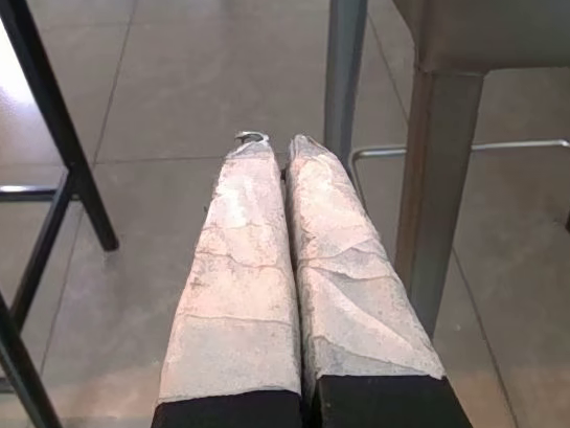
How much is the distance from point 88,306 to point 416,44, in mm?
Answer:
~708 millimetres
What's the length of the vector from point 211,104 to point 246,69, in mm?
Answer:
~161 millimetres
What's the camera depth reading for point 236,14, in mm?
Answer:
~1745 millimetres
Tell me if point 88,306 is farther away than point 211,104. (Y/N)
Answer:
N
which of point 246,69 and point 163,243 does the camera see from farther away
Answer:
point 246,69
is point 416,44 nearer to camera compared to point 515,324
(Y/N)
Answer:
Y
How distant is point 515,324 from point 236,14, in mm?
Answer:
~1107 millimetres
